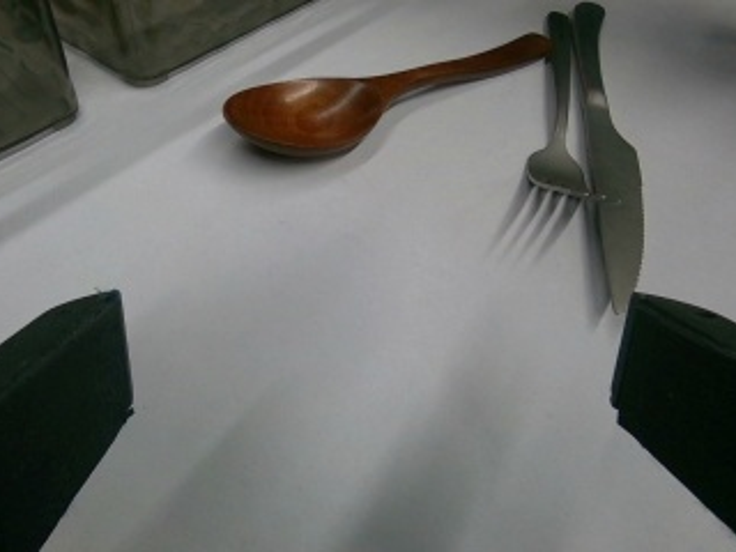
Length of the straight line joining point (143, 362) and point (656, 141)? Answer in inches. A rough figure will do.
I'd say 9 in.
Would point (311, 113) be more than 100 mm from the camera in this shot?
yes
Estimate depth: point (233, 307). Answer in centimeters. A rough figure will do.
It's roughly 14 cm from the lens.
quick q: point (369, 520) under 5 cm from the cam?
no
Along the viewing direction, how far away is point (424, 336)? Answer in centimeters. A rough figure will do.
Roughly 15 cm from the viewpoint.
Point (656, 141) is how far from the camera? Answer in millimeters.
Around 234 mm.
